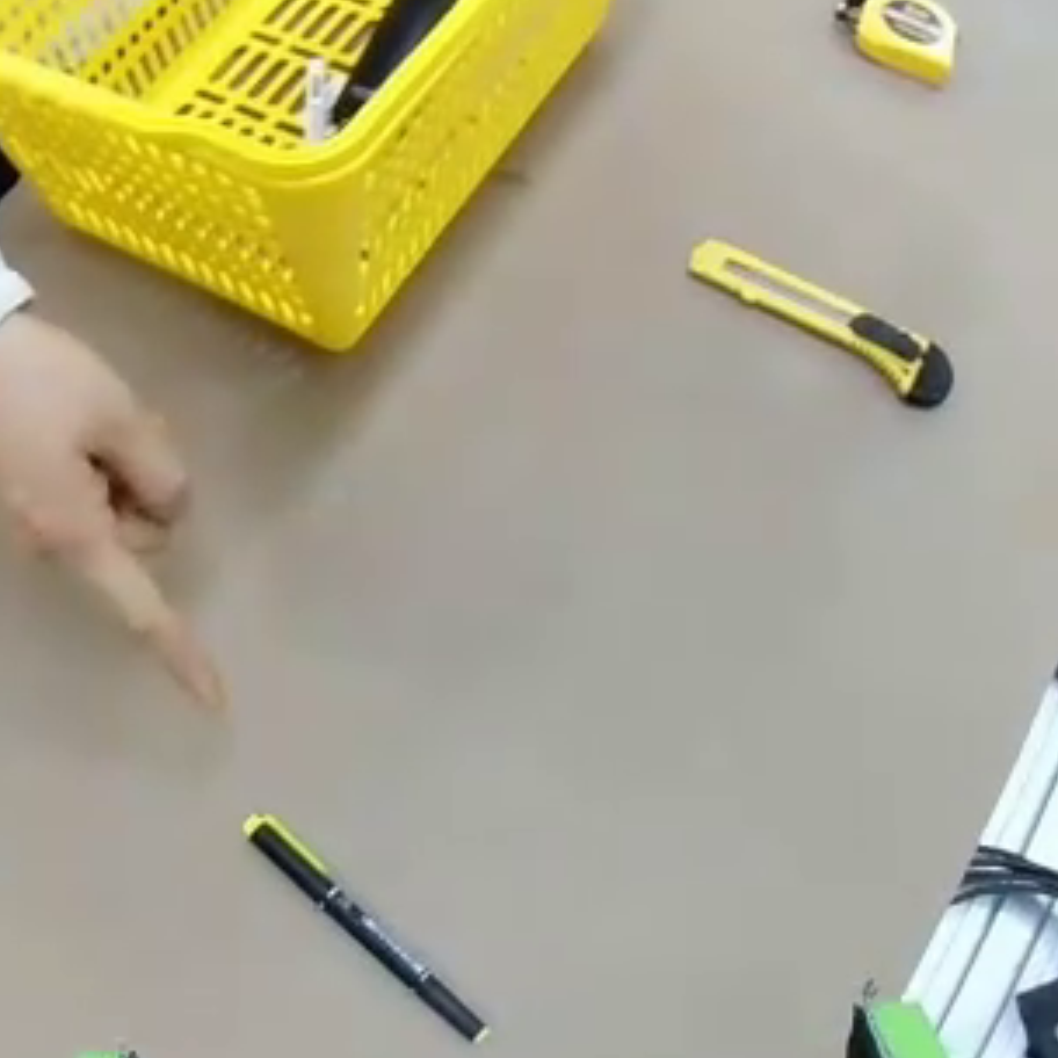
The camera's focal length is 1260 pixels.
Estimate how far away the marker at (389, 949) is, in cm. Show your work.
True size ≈ 13.3 cm
Edges: (250, 817), (482, 1037)
Size in the image = √((482 − 250)² + (1037 − 817)²) = 320 px
Distance from the camera = focal length × true size / size in the image = 1260 × 13.3 / 320 = 52.4 cm
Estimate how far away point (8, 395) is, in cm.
47.6
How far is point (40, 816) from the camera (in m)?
0.54
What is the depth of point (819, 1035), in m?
0.49
